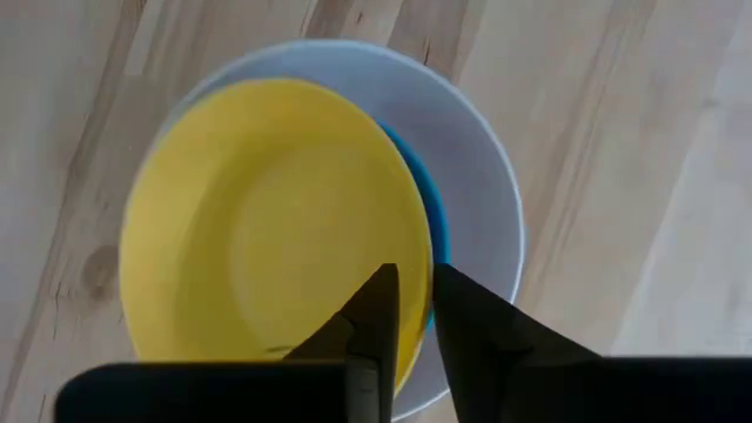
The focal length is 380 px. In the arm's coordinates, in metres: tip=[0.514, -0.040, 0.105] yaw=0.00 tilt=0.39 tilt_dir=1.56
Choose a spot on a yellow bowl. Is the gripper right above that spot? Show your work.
Yellow bowl: at (270, 223)
Where the gripper would land: (396, 251)
Gap right in the image ≈ -0.052 m
Gap up in the image ≈ 0.015 m
Image right, in the arm's axes = (cos(yaw), sin(yaw)) = (cos(0.00), sin(0.00)) = (1.000, 0.000)
Image up, in the arm's axes = (-sin(yaw), cos(yaw)) = (0.000, 1.000)
Move = gap right × image right + gap up × image up = -0.052 × (1.000, 0.000) + 0.015 × (0.000, 1.000) = (-0.052, 0.015) m
New position = tip + move = (0.514, -0.040) + (-0.052, 0.015) = (0.462, -0.025) m
Length of the move = √((-0.052)² + 0.015²) = 0.054 m
Lined up (within 0.02 m)? 0.054 ≥ 0.02, so no
